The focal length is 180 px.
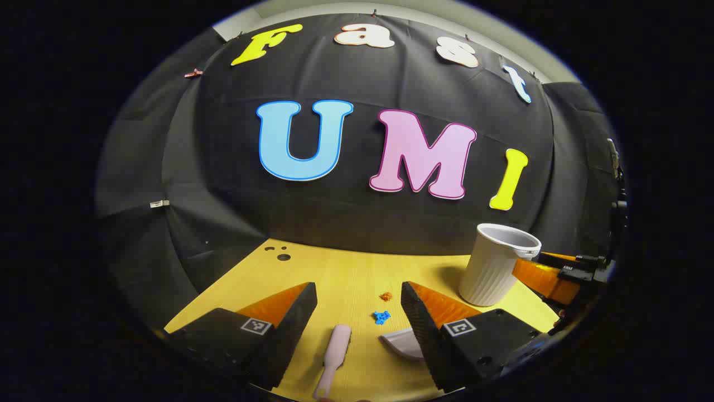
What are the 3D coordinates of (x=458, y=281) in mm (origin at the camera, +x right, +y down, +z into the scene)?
(374, 323, 522)

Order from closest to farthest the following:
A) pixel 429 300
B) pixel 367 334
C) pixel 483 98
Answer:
pixel 429 300, pixel 367 334, pixel 483 98

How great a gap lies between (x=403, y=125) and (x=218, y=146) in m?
0.739

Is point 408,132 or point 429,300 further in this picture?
point 408,132

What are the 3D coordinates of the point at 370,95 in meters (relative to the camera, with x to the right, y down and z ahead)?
(0.044, -0.406, 0.483)

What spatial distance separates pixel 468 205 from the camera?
60.2 cm

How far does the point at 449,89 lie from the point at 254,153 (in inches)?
30.13

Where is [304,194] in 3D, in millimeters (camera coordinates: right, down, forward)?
(-187, -40, 624)

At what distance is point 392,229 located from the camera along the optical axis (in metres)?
0.660

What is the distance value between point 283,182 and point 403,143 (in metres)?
0.449

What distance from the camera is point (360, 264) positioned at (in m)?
0.642

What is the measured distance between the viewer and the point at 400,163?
22.14 inches

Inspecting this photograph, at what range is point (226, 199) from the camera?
2.068 ft

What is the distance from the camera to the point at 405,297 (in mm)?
130

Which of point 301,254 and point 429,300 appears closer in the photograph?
point 429,300

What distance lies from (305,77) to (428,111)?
44.9 cm

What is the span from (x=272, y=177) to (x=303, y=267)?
0.391m

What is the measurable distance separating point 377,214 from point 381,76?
0.564 meters

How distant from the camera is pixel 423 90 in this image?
1.504 ft

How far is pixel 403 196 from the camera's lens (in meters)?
0.607

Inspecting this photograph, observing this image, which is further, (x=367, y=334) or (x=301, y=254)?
(x=301, y=254)

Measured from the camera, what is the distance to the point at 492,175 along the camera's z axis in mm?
551

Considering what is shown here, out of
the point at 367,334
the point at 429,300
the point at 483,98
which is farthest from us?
the point at 483,98
